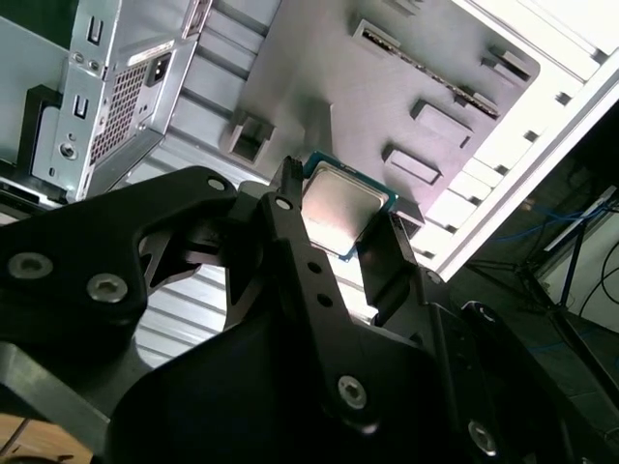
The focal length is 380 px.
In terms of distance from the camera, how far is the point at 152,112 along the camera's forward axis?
34.1 centimetres

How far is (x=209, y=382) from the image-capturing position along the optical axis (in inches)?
2.41

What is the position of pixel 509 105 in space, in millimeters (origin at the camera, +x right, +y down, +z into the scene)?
(179, -111, 339)

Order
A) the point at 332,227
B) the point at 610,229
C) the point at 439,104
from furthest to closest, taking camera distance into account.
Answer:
the point at 610,229 → the point at 439,104 → the point at 332,227

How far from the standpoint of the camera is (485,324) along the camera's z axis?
0.363 ft

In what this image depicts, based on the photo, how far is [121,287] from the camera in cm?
6.6

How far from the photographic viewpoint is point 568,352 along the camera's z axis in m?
1.73

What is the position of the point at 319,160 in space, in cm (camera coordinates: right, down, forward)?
(0.4, -2.5, 13.8)

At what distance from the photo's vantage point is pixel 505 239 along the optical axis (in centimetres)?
142.2

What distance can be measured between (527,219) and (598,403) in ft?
4.26

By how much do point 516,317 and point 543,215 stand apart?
49.0 centimetres

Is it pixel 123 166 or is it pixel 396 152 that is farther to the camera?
pixel 396 152

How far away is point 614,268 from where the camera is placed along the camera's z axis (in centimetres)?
131.7

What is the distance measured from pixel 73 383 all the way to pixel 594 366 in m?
1.34

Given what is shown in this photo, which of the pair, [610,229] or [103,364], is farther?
[610,229]

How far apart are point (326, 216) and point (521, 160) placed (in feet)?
1.02

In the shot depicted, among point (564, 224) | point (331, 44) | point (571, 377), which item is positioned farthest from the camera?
point (571, 377)

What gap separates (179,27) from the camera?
0.25 m

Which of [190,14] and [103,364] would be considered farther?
[190,14]

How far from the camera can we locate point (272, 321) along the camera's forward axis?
3.10 inches

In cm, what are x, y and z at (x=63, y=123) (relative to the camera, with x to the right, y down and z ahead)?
(-12.2, -5.3, 18.9)

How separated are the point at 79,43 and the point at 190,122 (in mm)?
194
